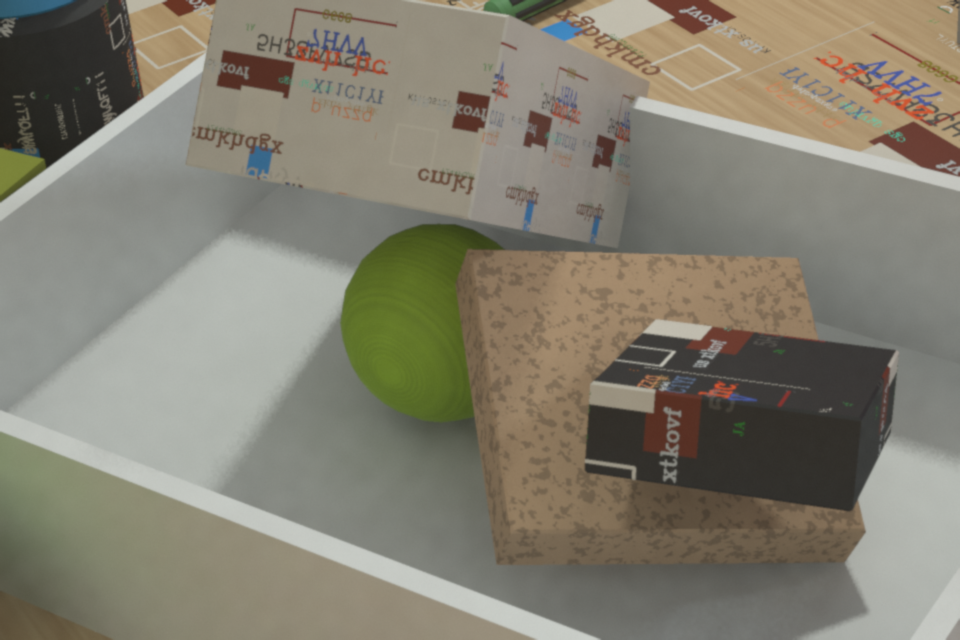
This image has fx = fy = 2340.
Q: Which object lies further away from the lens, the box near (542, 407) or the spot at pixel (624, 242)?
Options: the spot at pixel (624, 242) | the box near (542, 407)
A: the spot at pixel (624, 242)
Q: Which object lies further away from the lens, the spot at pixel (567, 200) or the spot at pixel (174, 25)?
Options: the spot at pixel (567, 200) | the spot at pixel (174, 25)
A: the spot at pixel (174, 25)
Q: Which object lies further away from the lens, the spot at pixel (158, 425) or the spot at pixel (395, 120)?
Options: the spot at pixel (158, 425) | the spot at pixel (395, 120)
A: the spot at pixel (158, 425)
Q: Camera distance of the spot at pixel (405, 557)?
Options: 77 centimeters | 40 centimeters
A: 77 centimeters
